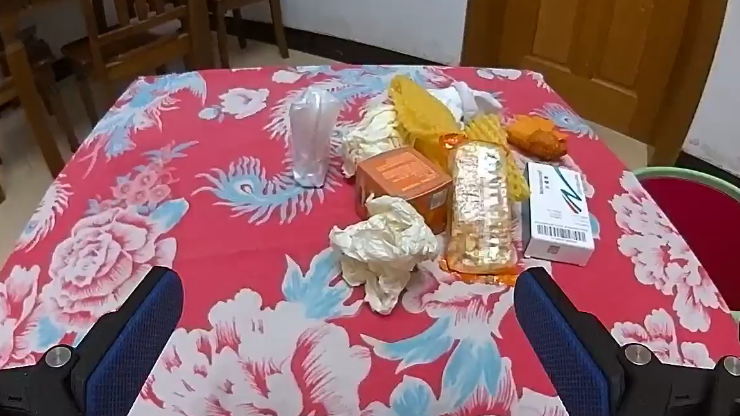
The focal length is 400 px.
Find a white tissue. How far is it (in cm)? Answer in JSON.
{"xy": [380, 250], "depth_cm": 20.4}
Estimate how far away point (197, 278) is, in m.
0.235
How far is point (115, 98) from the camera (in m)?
1.038
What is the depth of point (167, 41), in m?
1.108
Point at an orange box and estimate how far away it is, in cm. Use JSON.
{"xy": [398, 172], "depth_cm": 25.6}
